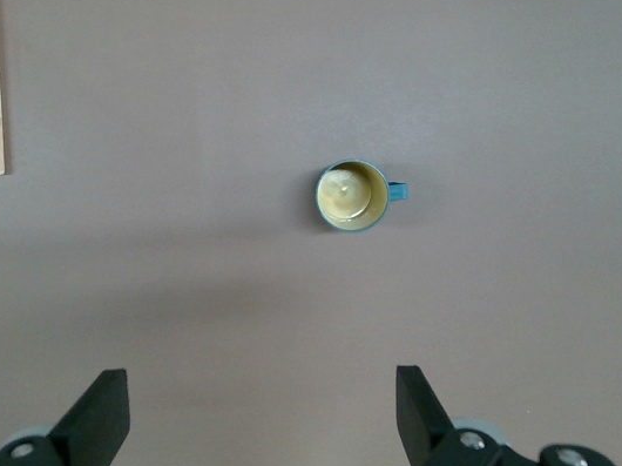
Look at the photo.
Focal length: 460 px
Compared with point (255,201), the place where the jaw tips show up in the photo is lower.
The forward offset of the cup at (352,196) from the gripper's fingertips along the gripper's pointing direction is 17.2in.
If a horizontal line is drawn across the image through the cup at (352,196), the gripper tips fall below it.
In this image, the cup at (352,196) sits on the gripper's right.
